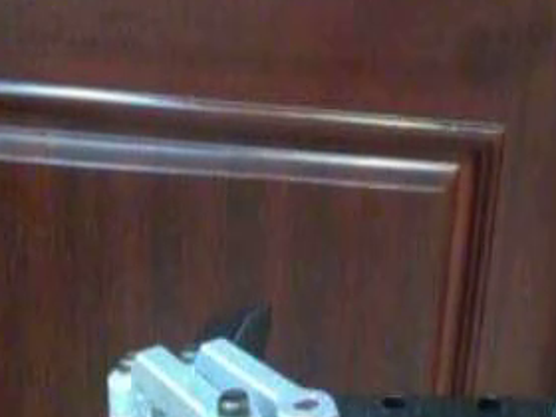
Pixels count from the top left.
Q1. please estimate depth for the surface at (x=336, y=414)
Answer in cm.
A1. Maybe 13.4cm.

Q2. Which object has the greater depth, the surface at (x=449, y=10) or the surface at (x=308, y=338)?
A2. The surface at (x=308, y=338), it's more distant.

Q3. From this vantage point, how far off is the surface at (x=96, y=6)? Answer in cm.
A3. It's roughly 49.4cm from the lens.

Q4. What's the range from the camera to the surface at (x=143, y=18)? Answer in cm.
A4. That's 49.5cm.

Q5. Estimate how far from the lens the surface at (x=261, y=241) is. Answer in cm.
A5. Roughly 54.2cm.

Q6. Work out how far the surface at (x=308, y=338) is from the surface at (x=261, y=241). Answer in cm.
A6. It comes to 7.8cm.

